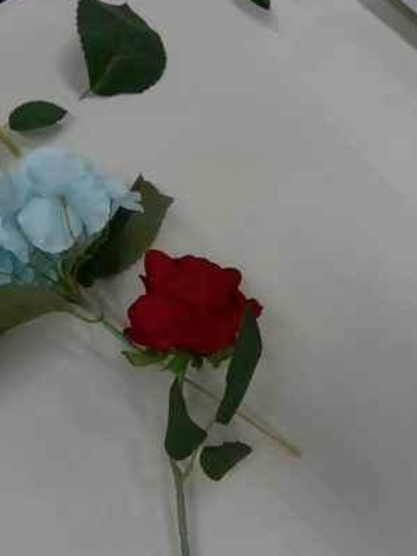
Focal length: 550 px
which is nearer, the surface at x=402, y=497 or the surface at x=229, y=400 The surface at x=229, y=400.
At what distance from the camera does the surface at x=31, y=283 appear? Approx. 34.4cm.
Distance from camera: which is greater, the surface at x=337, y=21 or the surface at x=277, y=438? The surface at x=337, y=21.
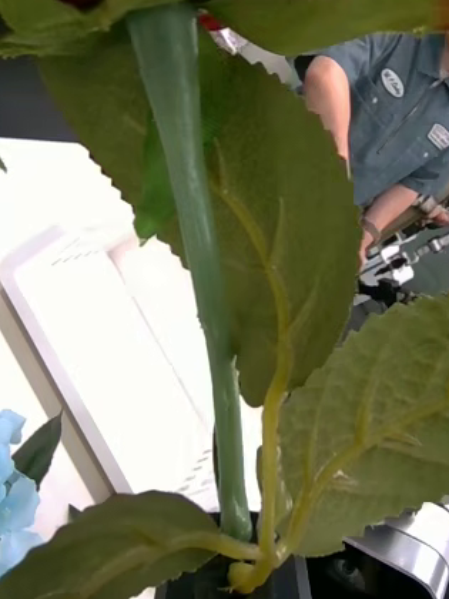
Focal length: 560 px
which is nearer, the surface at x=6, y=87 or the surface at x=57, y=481 The surface at x=57, y=481.
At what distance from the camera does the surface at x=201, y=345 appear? Approx. 84.2cm.
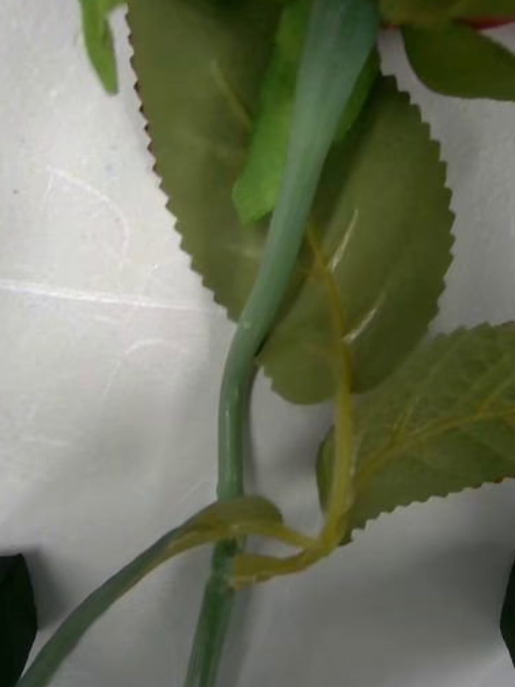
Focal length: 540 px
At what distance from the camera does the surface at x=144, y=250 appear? Approx. 9.3cm.
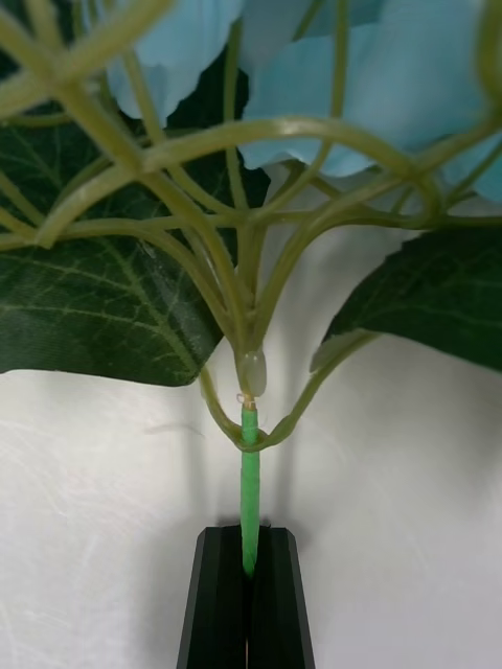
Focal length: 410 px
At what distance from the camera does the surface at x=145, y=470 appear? Approx. 10.3cm.
